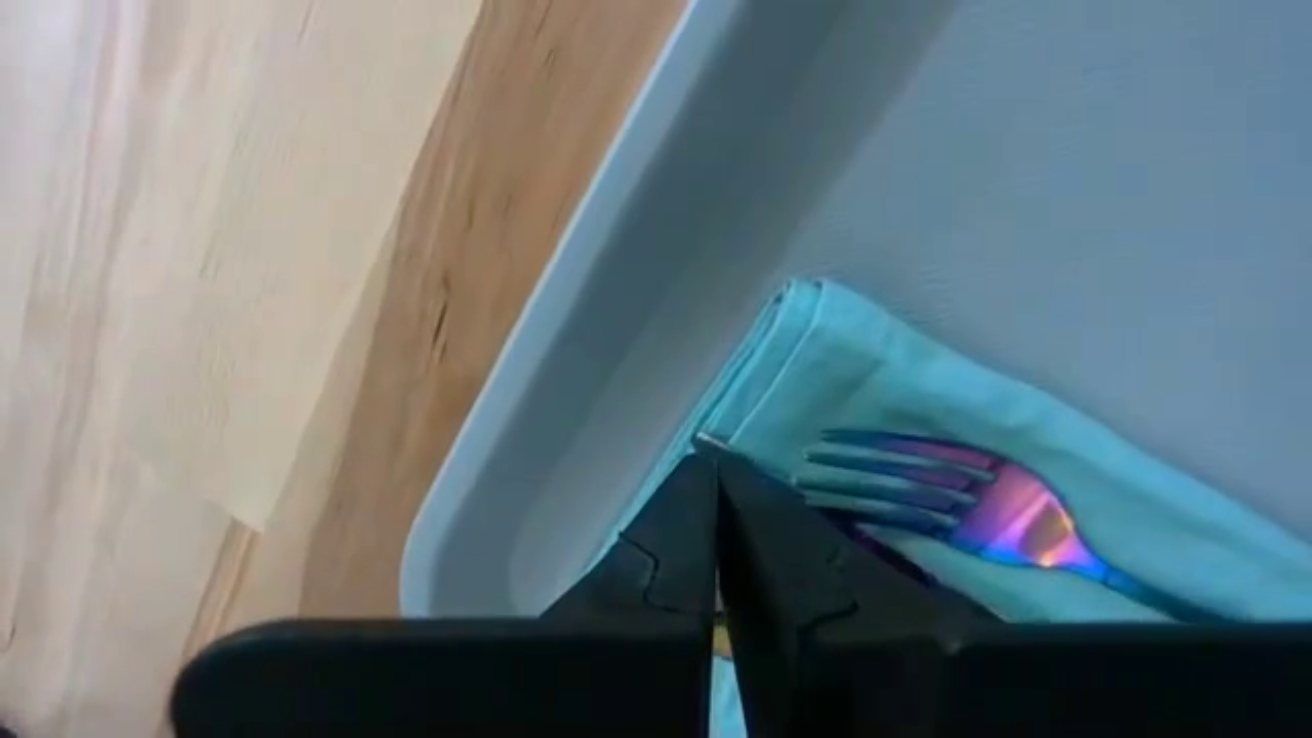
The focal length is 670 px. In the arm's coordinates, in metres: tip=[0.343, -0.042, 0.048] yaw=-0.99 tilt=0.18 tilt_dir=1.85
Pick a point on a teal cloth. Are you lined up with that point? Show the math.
Teal cloth: at (831, 365)
Going straight down, the gripper lands at: (735, 422)
Error right in the picture: about 0.019 m
Error up in the picture: about 0.014 m
Picture right, in the arm's axes = (cos(yaw), sin(yaw)) = (cos(-0.99), sin(-0.99)) = (0.549, -0.836)
Picture up, in the arm's axes = (-sin(yaw), cos(yaw)) = (0.836, 0.549)
Move = error right * picture right + error up * picture up = 0.019 * (0.549, -0.836) + 0.014 * (0.836, 0.549) = (0.022, -0.008) m
New position = tip + move = (0.343, -0.042) + (0.022, -0.008) = (0.365, -0.050) m
Distance to move = sqrt(0.022^2 + (-0.008)^2) = 0.023 m
Lined up (within 0.02 m)? 0.023 >= 0.02, so no
